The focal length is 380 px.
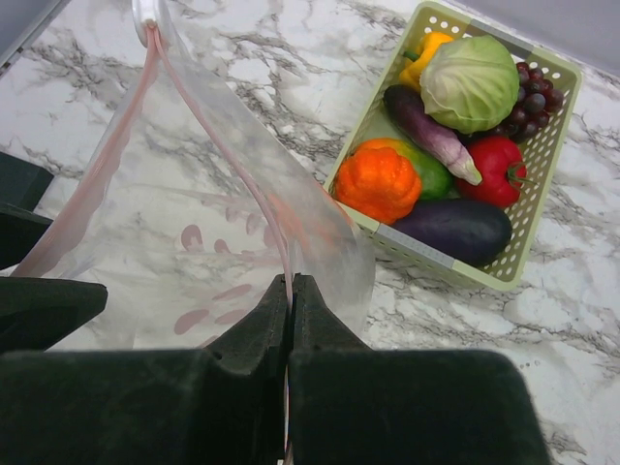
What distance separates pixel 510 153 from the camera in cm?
40.8

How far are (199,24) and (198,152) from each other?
0.197 m

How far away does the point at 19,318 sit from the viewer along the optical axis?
0.098 m

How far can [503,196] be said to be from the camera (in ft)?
1.358

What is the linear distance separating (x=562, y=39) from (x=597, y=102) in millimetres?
106

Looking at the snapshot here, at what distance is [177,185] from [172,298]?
0.429 ft

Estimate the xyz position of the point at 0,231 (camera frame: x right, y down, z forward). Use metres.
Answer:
(-0.093, -0.001, 0.112)

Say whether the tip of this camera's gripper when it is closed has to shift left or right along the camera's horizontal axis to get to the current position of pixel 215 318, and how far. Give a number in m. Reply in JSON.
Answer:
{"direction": "left", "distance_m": 0.100}

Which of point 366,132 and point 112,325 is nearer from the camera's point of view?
point 112,325

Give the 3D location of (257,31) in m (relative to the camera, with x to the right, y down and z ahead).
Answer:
(-0.077, -0.280, 0.517)

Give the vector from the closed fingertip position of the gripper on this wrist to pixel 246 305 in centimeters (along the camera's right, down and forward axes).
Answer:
(-6.6, 5.7, 26.2)

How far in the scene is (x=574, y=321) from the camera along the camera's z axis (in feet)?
1.453

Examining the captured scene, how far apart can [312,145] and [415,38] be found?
0.186 metres

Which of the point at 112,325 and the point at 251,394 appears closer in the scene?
the point at 251,394

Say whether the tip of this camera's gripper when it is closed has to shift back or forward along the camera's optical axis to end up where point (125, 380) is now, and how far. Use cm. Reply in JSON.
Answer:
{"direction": "back", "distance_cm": 11.7}

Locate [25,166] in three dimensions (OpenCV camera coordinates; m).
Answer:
(-0.319, -0.077, 0.417)

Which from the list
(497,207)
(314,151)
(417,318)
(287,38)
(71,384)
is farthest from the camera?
(287,38)

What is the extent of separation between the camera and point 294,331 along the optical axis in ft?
0.297

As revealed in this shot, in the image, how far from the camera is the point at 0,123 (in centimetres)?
45.4

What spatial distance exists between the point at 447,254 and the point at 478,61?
0.190 metres

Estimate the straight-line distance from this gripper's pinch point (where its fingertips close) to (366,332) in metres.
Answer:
0.293

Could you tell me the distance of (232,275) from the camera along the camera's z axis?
41.3cm

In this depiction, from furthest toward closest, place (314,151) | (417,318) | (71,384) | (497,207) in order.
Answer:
(314,151) → (417,318) → (497,207) → (71,384)

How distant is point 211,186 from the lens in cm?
43.9

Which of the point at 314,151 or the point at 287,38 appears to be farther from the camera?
the point at 287,38

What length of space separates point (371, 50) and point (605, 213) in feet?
1.234

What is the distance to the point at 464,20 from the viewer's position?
44.6cm
